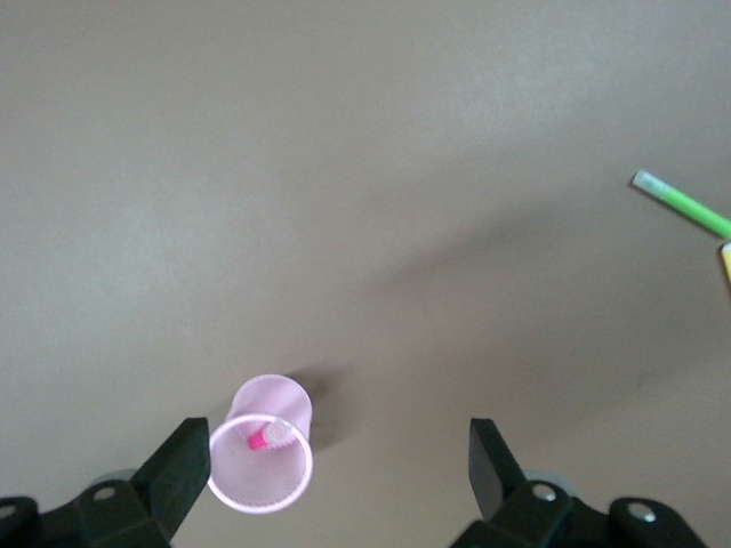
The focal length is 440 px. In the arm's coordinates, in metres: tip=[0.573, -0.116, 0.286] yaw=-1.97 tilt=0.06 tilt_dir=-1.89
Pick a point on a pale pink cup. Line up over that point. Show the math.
Pale pink cup: pixel (264, 457)
Spot straight below the gripper: (341, 315)
Gap right in the picture ≈ -0.083 m
Gap up in the picture ≈ -0.143 m
Picture right, in the arm's axes = (cos(yaw), sin(yaw)) = (cos(-1.97), sin(-1.97)) = (-0.389, -0.921)
Picture up, in the arm's axes = (-sin(yaw), cos(yaw)) = (0.921, -0.389)
Move = gap right × picture right + gap up × picture up = -0.083 × (-0.389, -0.921) + (-0.143) × (0.921, -0.389) = (-0.099, 0.132) m
Target = tip + move = (0.573, -0.116) + (-0.099, 0.132) = (0.474, 0.016) m
Distance to move = √((-0.099)² + 0.132²) = 0.165 m
Lined up before the move (within 0.02 m)? 0.165 ≥ 0.02, so no
